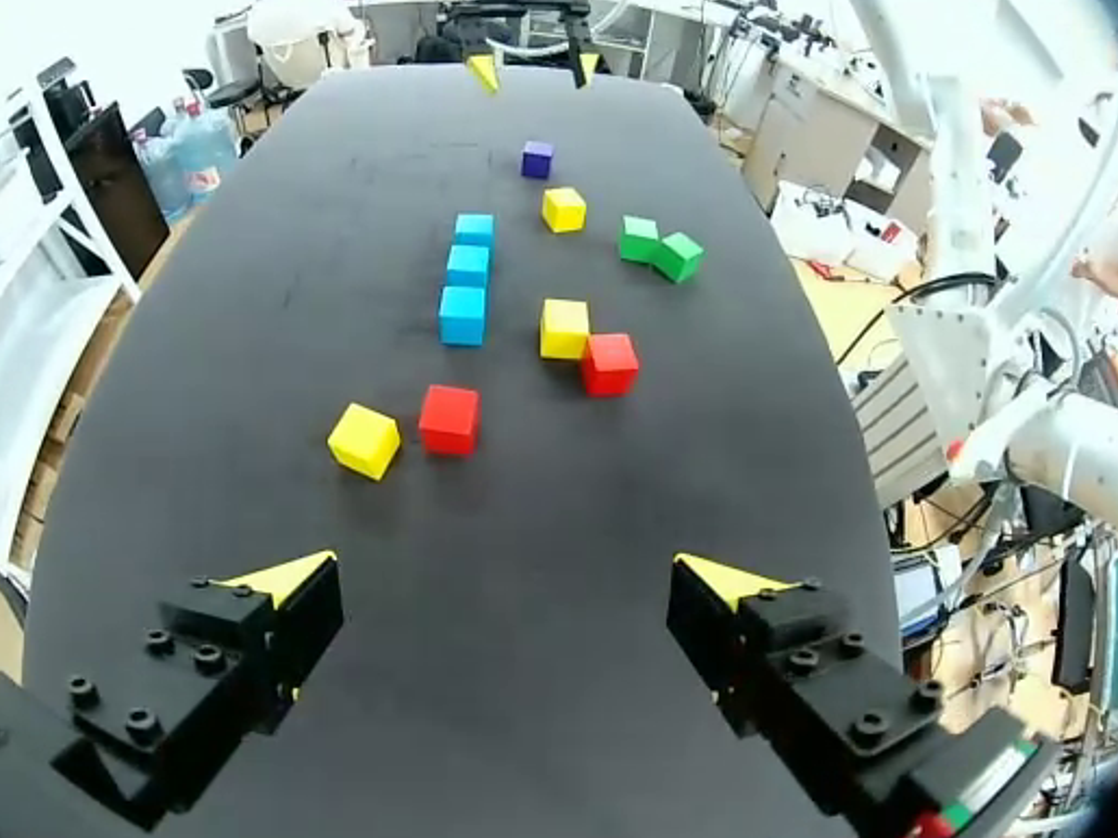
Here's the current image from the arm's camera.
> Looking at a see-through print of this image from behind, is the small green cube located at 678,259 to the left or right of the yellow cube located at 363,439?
Left.
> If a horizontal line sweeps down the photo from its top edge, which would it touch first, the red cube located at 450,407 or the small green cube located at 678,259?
The small green cube.
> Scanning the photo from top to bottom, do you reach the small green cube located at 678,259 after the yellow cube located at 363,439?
No.
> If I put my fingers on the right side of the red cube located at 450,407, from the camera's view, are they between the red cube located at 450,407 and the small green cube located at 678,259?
Yes.
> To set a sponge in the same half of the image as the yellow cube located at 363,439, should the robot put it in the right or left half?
Left.
